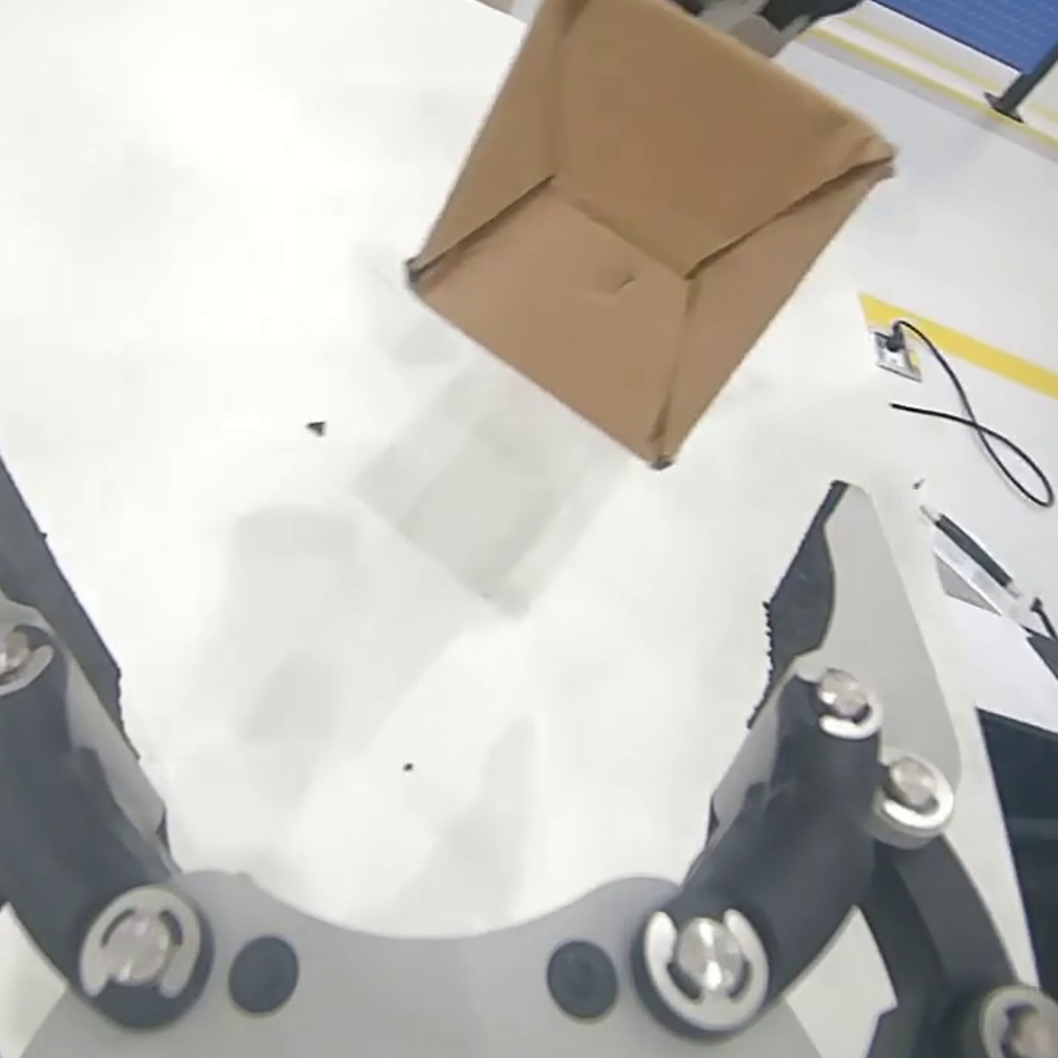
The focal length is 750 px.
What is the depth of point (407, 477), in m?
0.294
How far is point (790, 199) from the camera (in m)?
0.149
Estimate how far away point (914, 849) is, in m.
0.078
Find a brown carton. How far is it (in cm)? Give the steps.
Pixel: (647, 191)
Edges: (531, 380), (738, 44)
Apparent span = sqrt((738 - 531)**2 + (380 - 44)**2) = 395 px
True span ~ 8.2 cm
Distance from the camera = focal length * true span / apparent span = 750 * 8.2 / 395 = 15.6 cm
